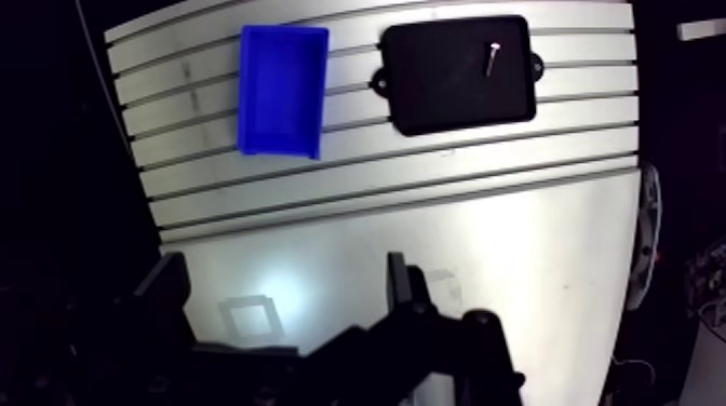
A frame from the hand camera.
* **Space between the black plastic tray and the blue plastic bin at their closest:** 6.7 cm
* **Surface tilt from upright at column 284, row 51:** 86°
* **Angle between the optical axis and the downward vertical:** 19°
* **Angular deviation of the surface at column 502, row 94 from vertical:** 89°
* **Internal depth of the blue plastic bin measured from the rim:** 7.0 cm
